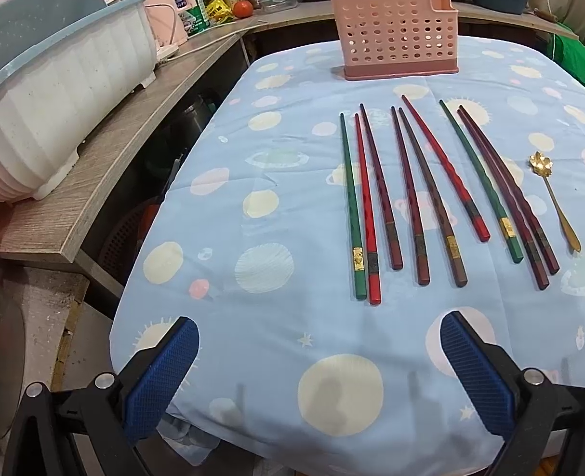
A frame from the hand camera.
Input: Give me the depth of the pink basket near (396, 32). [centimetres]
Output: It's roughly 32.5 centimetres from the lens.
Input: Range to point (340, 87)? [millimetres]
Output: Approximately 388 millimetres.
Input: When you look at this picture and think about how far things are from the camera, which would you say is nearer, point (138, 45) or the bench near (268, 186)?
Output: That's the bench near (268, 186).
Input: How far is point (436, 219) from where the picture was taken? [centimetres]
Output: It's about 21.7 centimetres away.
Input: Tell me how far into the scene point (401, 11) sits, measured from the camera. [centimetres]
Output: About 29.9 centimetres from the camera.
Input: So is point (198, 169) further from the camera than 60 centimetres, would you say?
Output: Nope
